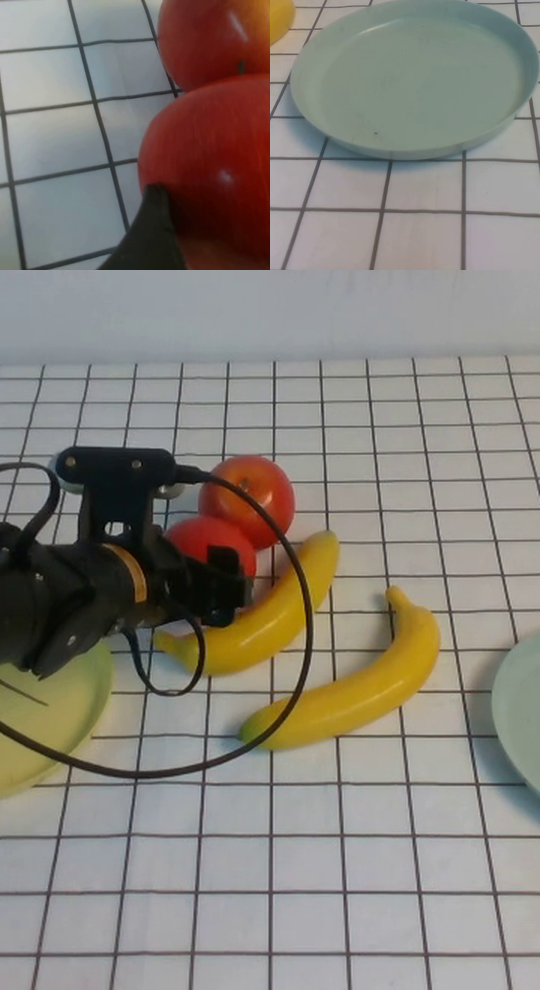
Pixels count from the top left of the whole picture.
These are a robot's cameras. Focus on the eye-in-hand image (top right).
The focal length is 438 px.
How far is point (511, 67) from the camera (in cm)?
36.9
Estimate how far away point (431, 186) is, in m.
0.29
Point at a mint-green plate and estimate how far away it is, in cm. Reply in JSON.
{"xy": [415, 78], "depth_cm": 36.8}
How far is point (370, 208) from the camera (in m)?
0.28
